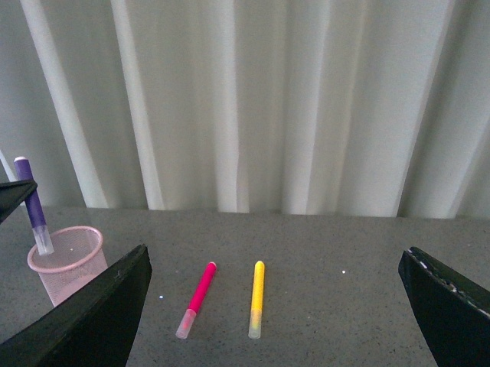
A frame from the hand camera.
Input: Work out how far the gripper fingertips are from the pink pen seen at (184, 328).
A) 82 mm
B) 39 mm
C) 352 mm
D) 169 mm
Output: C
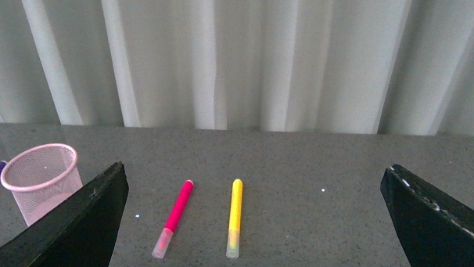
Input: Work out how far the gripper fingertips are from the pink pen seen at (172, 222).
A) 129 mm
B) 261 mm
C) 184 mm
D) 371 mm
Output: D
